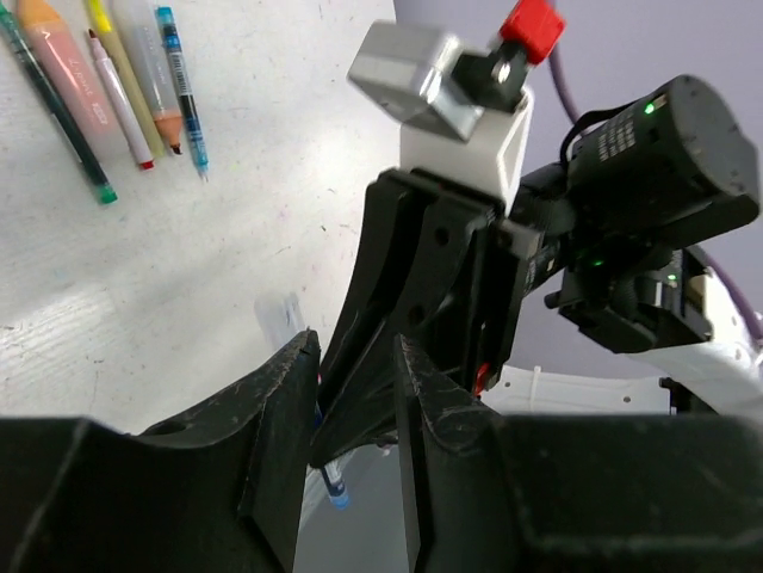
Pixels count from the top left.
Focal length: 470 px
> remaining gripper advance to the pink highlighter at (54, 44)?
~193 millimetres
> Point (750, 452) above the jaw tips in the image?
No
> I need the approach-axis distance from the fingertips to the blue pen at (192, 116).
~244 millimetres
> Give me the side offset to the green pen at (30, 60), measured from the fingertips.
Left: 190 millimetres
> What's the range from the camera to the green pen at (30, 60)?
~262 millimetres
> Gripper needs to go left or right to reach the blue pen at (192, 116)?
Left
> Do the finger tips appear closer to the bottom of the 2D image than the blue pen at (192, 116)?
Yes
